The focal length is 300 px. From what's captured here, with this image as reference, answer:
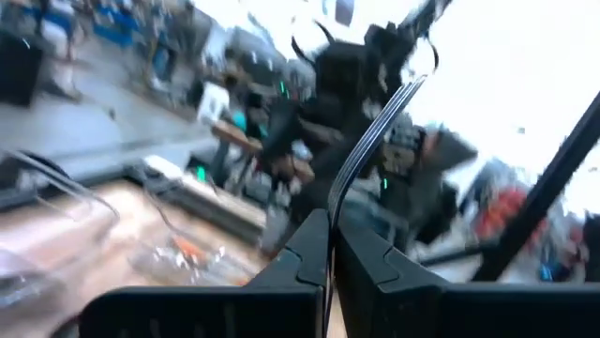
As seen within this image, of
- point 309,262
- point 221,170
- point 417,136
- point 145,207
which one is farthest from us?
point 221,170

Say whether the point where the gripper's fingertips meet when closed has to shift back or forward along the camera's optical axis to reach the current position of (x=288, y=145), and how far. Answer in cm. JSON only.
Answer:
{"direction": "forward", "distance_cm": 18.6}

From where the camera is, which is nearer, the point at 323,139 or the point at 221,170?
the point at 323,139

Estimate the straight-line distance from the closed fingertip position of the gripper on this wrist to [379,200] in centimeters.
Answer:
178.0

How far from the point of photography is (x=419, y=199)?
193.3 centimetres

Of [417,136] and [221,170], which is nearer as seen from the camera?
[417,136]

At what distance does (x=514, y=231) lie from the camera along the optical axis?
0.561 metres

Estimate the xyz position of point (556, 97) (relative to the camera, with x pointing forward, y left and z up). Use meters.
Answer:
(3.287, -2.788, 0.812)

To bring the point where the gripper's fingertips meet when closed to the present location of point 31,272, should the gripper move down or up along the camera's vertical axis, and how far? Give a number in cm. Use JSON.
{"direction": "down", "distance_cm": 9.3}

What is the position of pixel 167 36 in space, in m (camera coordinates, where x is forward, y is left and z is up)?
(4.596, 2.053, 2.061)

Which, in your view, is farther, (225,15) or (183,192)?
(225,15)

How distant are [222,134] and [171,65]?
12.274 ft

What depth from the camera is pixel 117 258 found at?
1.356ft

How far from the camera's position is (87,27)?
434.6cm

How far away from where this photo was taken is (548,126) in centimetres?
337.2

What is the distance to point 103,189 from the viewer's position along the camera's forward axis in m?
0.551

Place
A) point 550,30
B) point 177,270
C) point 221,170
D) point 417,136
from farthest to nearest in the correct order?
point 550,30 → point 221,170 → point 177,270 → point 417,136

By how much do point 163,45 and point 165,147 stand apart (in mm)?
2105

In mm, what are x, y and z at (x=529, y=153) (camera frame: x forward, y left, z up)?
(3491, -2642, 208)

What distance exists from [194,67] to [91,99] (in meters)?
1.590

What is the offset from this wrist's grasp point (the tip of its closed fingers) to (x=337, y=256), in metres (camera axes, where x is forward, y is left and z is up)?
(-0.022, 0.000, -0.006)

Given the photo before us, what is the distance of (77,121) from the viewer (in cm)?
300.0

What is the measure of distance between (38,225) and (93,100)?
4.121 metres

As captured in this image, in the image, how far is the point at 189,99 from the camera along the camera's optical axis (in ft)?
16.002

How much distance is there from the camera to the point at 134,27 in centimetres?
449.2

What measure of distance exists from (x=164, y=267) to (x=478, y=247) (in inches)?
21.93

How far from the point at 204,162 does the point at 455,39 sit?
124.72 inches
